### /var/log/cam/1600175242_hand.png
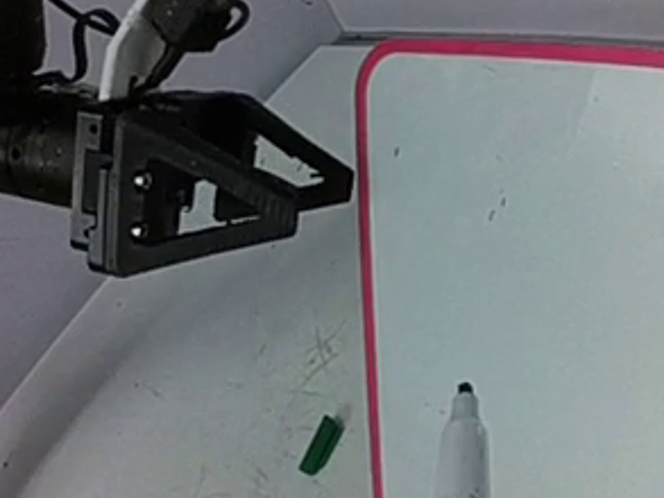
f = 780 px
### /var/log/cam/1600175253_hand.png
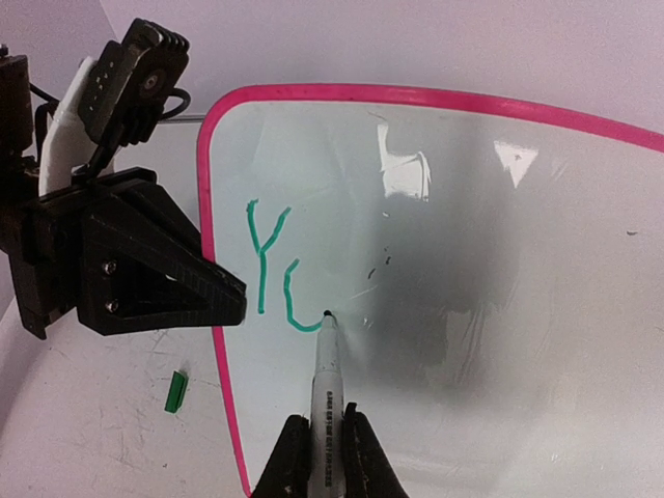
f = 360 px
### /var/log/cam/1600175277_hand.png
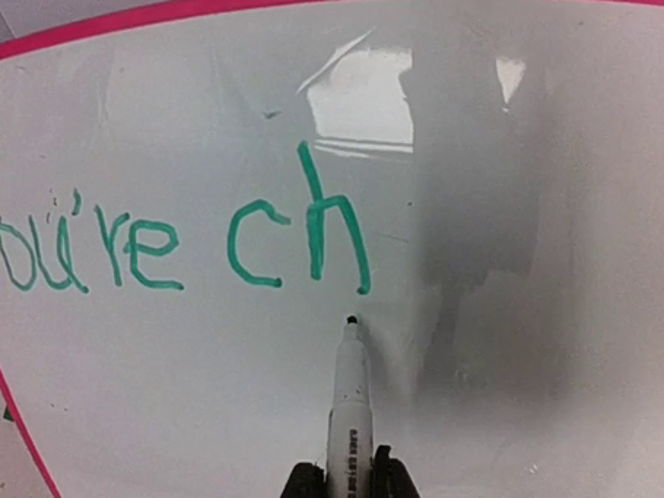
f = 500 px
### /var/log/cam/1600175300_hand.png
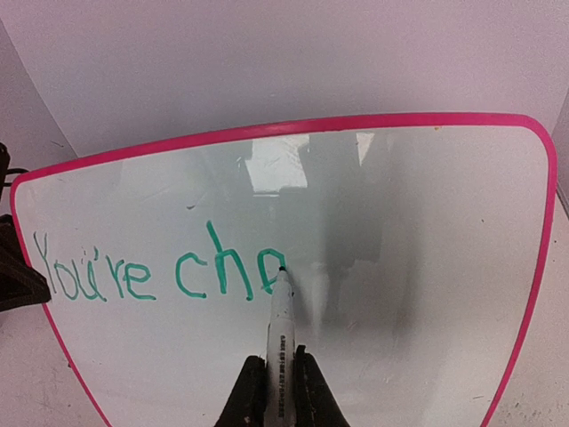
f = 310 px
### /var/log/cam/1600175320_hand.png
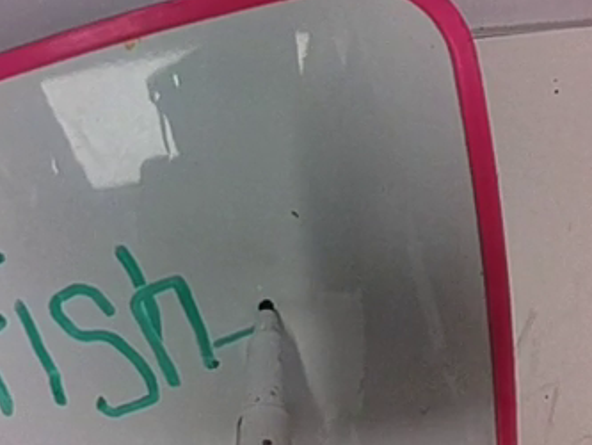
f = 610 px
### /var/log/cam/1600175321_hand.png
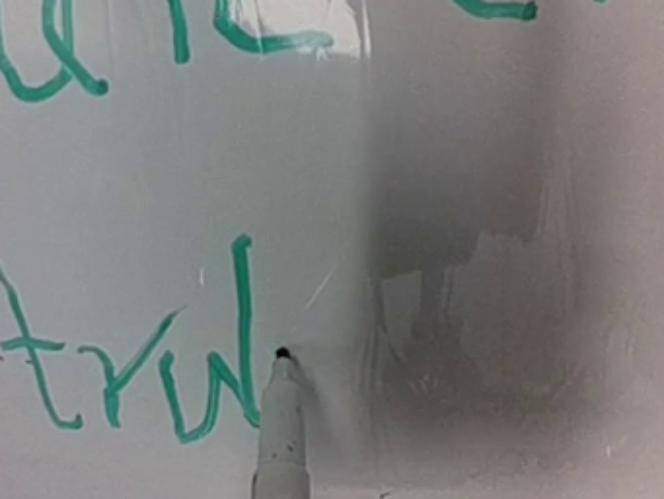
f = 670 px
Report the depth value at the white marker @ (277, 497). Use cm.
The depth is 10.2cm.
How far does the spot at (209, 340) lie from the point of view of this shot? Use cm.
About 14.1cm.
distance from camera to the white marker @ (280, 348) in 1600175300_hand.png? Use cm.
9.1cm or so.
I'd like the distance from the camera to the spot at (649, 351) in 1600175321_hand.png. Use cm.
Close to 12.8cm.
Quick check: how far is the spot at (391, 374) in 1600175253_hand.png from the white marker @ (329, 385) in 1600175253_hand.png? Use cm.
It's about 4.2cm.
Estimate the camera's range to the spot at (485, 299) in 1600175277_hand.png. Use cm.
The depth is 13.6cm.
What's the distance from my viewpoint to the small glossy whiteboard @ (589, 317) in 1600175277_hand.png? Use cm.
The depth is 13.1cm.
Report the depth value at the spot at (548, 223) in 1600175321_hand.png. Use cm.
About 11.9cm.
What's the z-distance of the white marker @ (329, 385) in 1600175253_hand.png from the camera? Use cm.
The white marker @ (329, 385) in 1600175253_hand.png sits about 10.5cm away.
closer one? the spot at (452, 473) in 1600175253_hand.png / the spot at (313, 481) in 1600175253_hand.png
The spot at (313, 481) in 1600175253_hand.png is nearer.
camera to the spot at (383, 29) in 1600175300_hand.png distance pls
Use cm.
The depth is 38.2cm.
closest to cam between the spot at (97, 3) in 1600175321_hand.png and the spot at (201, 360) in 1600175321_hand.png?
The spot at (97, 3) in 1600175321_hand.png, it seems.
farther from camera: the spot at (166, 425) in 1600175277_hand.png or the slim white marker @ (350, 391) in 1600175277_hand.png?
The spot at (166, 425) in 1600175277_hand.png, it's more distant.
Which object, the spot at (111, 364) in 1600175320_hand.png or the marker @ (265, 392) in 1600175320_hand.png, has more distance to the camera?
The spot at (111, 364) in 1600175320_hand.png, it's more distant.
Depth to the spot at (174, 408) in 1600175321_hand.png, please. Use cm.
Close to 15.2cm.
